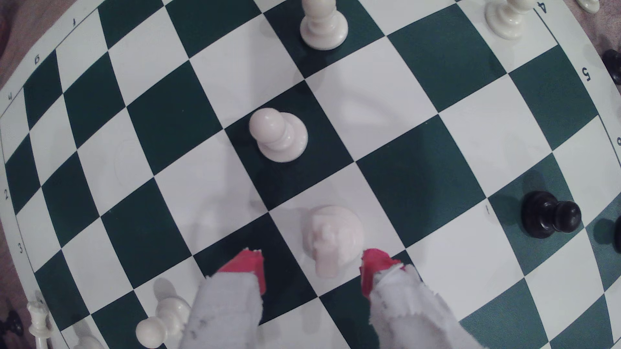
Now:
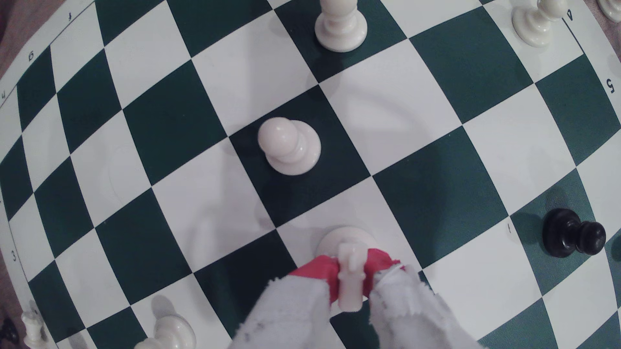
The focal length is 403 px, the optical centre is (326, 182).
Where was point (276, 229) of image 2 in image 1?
[268, 212]
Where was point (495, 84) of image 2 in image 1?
[469, 75]
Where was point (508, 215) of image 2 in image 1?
[486, 197]
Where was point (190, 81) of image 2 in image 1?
[188, 80]
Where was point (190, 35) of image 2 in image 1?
[187, 38]
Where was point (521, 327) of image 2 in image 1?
[504, 306]
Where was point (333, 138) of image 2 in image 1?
[319, 129]
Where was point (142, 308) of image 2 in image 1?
[144, 291]
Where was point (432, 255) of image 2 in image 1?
[414, 236]
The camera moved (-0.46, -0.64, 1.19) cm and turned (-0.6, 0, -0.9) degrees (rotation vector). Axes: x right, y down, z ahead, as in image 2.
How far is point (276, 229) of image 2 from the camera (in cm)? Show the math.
Same point in image 1: (268, 212)
Lens distortion: small
With the camera's turn undone = (268, 212) rotated by (0.6, 0, 0.9) degrees = (268, 207)
Disparity in y = 207 - 229 = -22 px
Pixels from centre = 207 - 182 = 25 px
Depth = (focal length * move down - pixels from centre * move ahead) / disparity = (403 * (-0.64) - 25 * 1.19) / (-22) = (-257.92 - 29.75) / (-22) = -287.67 / (-22) = 13.1 cm
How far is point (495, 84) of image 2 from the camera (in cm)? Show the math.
Same point in image 1: (469, 75)
Lens distortion: too large to triangulate
Depth by eye ≈ 12.6 cm
